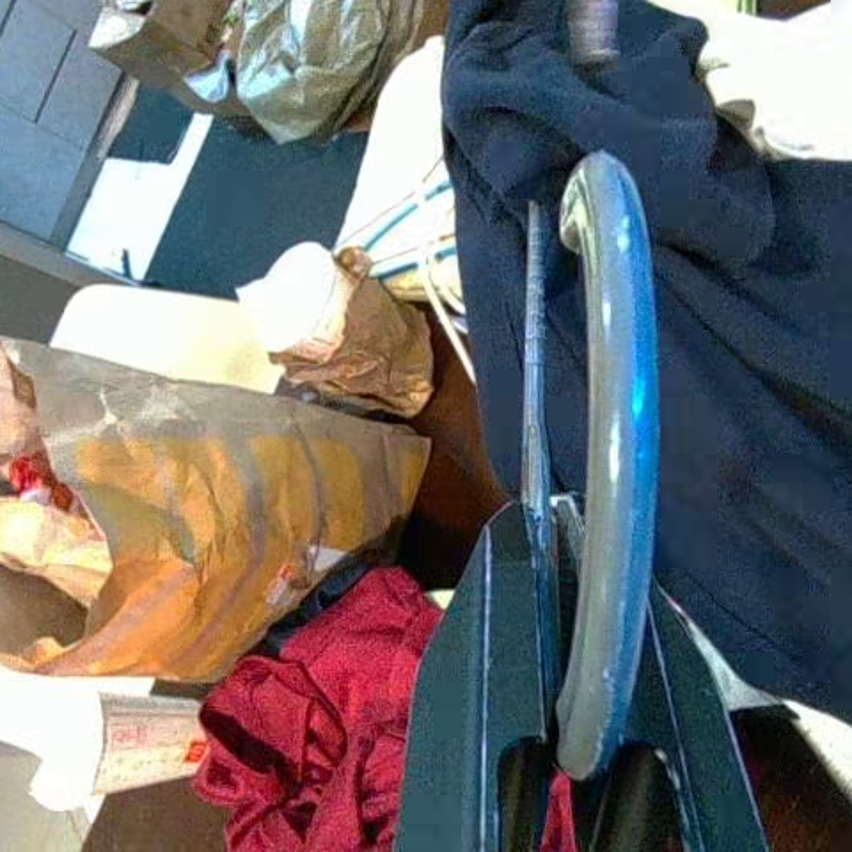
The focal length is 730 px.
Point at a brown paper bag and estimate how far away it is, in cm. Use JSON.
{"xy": [224, 496], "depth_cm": 38.6}
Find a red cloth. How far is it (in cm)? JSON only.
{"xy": [306, 726], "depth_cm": 40.3}
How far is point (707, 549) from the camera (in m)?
0.27
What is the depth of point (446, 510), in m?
0.54
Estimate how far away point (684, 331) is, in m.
0.25
